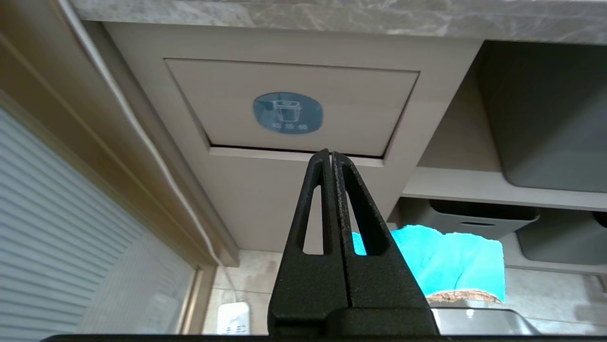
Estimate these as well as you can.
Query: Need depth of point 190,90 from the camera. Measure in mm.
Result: Point 190,90 sits about 405 mm away.
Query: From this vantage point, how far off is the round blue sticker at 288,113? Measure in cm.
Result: It's 43.5 cm away.
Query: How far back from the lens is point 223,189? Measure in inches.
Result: 25.5 in, roughly.
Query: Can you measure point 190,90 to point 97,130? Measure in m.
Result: I get 0.138 m.
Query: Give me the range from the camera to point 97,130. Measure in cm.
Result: That's 41.2 cm.
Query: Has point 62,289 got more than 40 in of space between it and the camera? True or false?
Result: false
